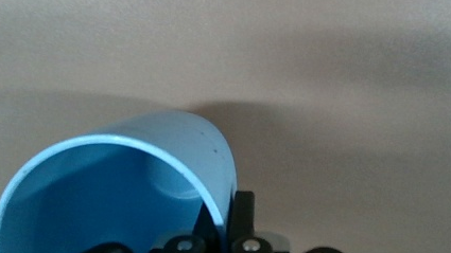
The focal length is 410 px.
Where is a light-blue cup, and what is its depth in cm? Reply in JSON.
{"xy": [132, 182], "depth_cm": 21.6}
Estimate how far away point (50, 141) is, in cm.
24.5
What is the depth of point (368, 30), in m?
0.233
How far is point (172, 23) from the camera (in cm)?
23.4
